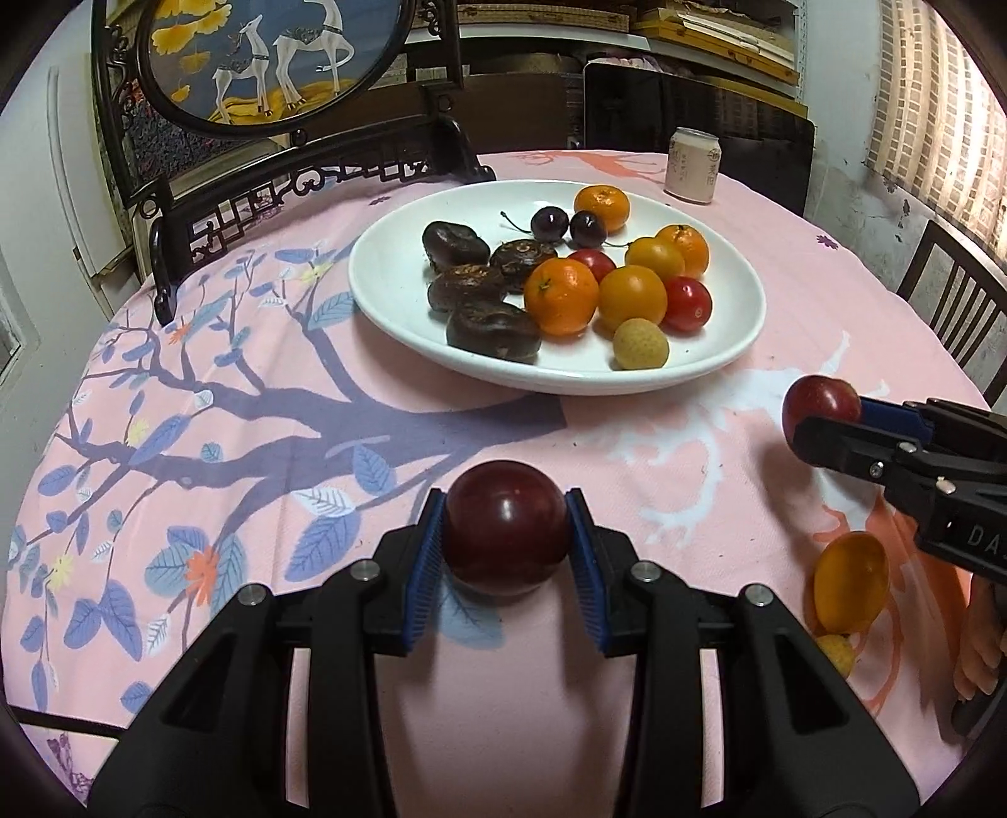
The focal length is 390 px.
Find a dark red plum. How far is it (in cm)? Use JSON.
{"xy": [505, 527], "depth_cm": 9.3}
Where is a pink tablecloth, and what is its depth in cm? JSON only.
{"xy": [251, 566], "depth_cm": 11.8}
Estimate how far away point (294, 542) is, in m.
0.126
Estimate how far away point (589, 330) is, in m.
0.197
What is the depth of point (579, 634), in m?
0.107
